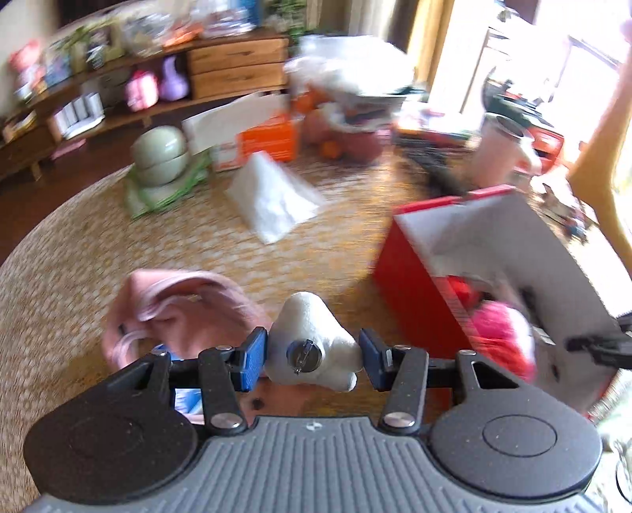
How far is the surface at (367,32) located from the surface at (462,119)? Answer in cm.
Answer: 118.3 centimetres
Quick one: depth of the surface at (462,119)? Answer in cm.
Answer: 55.8 centimetres
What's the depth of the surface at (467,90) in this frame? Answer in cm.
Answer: 143.4 centimetres
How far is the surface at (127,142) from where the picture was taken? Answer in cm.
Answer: 131.7 centimetres
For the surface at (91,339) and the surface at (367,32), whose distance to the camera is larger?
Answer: The surface at (367,32)
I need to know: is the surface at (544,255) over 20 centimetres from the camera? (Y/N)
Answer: Y
